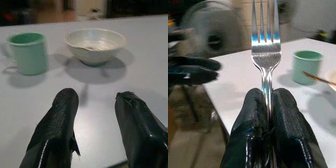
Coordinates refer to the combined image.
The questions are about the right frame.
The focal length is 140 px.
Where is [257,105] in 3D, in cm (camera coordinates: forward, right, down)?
(7.2, 0.3, 1.1)

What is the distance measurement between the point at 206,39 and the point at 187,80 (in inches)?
31.60

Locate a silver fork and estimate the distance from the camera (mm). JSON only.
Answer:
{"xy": [266, 42], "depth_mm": 116}

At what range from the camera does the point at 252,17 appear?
0.427 ft

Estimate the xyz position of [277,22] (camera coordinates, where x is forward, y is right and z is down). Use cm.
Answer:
(12.0, 2.2, -5.2)

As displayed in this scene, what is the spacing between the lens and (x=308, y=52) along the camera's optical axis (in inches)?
16.76

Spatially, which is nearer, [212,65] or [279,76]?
[212,65]

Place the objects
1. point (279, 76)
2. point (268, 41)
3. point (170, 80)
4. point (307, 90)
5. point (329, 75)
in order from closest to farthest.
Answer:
point (268, 41)
point (170, 80)
point (329, 75)
point (307, 90)
point (279, 76)

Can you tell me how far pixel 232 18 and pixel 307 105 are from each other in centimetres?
78.0

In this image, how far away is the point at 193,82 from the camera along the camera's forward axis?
0.643 ft

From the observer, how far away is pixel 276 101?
0.08 meters

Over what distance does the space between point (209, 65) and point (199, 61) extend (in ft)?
0.06

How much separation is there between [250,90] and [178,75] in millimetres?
139

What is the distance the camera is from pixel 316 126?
27.4 centimetres

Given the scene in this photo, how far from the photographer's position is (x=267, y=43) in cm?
11.6

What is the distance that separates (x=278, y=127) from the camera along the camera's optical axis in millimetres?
62

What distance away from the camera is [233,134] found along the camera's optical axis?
6.1cm

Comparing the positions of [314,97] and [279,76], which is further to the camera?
[279,76]
